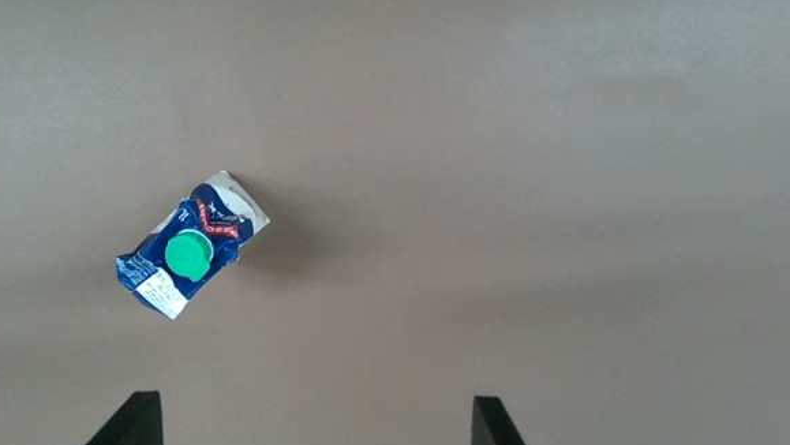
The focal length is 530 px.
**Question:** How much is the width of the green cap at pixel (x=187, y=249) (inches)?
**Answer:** Roughly 1.3 inches.

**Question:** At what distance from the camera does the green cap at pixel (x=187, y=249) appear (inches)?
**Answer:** 15.0 inches from the camera.

